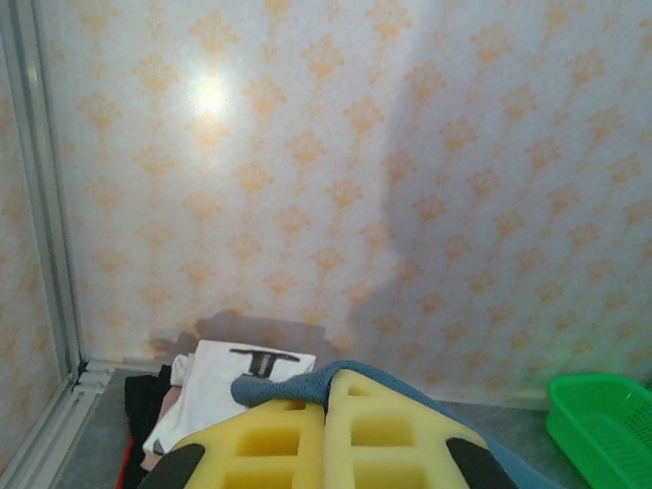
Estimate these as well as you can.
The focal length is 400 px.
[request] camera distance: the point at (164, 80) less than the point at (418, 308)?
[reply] Yes
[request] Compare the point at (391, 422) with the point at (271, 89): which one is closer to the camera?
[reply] point at (391, 422)
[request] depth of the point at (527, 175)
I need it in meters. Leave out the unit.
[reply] 0.626
